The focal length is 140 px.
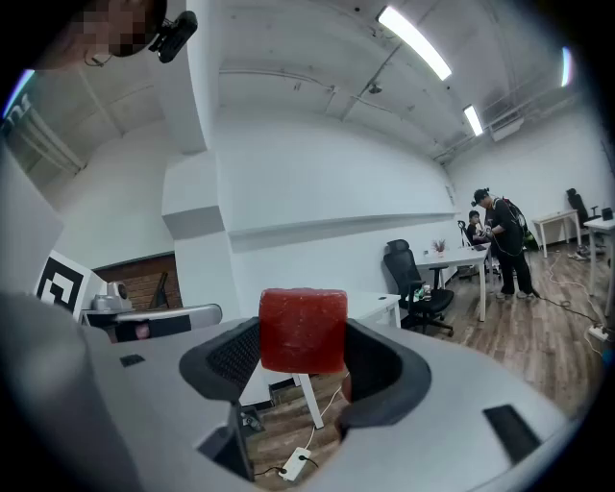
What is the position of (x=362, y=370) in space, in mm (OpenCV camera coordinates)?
(33, 74, 68)

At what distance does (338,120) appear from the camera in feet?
5.573

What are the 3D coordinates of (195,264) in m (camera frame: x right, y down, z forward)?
(-0.773, 0.125, 0.863)

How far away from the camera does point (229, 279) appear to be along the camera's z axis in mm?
922

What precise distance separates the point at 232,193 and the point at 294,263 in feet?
2.616

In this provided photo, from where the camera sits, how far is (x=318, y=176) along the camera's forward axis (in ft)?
4.465

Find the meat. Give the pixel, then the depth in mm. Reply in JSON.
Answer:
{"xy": [302, 331], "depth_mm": 86}

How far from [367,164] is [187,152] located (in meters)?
1.930

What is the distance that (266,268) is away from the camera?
3.941 ft

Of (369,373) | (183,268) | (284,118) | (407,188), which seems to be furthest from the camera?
(407,188)

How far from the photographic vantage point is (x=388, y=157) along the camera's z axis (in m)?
1.896

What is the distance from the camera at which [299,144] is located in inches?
53.98

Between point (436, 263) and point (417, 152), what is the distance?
2709 millimetres

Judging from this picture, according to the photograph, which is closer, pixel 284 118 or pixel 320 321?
pixel 320 321

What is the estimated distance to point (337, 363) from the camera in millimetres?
84

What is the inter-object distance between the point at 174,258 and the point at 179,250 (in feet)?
0.533

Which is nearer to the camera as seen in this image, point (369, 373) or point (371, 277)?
point (369, 373)

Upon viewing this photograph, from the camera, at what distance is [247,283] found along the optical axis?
1.128m
